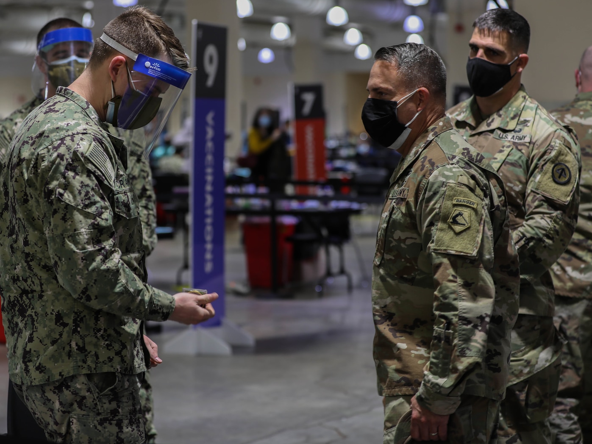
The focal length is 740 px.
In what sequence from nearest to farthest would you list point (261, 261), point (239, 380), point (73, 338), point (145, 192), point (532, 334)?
point (73, 338) → point (532, 334) → point (145, 192) → point (239, 380) → point (261, 261)

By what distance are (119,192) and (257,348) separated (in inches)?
153

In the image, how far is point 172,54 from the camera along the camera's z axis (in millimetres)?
1735

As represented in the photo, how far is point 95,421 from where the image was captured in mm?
1689

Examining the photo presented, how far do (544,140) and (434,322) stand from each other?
3.27 feet

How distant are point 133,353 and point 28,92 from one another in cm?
2402

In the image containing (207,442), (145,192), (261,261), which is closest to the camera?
(145,192)

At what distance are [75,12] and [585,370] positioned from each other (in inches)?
661

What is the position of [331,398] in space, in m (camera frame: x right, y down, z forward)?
(0.20, 1.01, 4.24)

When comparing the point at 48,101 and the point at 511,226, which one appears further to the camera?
the point at 511,226

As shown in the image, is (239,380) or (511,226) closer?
(511,226)

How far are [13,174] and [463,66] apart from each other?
1430cm

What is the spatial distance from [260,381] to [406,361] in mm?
2877

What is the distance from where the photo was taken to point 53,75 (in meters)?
2.81

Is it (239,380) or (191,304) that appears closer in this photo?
(191,304)

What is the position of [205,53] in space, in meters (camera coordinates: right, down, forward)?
(-0.61, -1.14, 5.00)

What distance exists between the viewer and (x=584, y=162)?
2.95 meters

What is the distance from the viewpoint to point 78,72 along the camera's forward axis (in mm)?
2795

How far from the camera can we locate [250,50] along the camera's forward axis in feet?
82.9

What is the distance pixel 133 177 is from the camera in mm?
2762

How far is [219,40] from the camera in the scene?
5207mm

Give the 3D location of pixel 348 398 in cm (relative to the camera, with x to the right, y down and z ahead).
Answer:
(30, 100, 421)

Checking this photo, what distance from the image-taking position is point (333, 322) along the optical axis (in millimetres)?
6243
